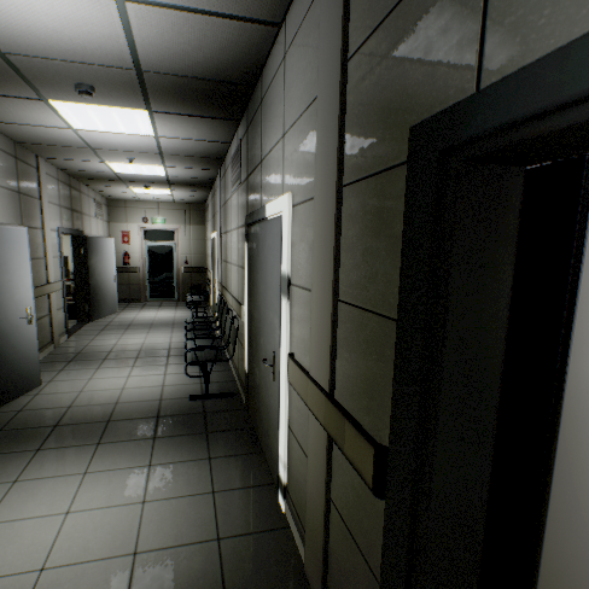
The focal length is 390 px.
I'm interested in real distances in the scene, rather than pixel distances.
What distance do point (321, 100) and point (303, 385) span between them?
142 cm

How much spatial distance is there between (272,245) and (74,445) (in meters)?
2.66

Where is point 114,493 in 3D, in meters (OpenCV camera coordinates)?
(-1.37, 1.51, 2.84)

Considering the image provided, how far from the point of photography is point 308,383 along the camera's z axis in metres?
2.02

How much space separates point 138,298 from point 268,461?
1104 cm

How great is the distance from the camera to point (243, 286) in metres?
4.68

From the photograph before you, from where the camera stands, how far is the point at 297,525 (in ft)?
7.86

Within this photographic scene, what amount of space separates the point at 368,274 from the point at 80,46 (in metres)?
2.96

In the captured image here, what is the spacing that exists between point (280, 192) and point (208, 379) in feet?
9.00

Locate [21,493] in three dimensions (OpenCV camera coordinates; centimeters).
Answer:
(-206, 150, 281)

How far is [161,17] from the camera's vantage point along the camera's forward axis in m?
2.57

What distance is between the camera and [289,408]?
2.60m

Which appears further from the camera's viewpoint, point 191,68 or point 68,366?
point 68,366

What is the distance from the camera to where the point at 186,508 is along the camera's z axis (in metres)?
2.68

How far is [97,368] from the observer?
5.81m

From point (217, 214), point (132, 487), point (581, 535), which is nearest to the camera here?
point (581, 535)

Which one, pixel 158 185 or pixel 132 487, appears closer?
pixel 132 487

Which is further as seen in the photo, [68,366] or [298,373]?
[68,366]

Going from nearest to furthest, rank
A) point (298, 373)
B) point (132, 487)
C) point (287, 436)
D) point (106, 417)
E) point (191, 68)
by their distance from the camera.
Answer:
point (298, 373), point (287, 436), point (132, 487), point (191, 68), point (106, 417)

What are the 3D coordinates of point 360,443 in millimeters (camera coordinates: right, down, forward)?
(243, 557, 1406)

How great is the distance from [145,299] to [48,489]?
35.4ft

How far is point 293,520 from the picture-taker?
244 cm

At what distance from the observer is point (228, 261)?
625 cm
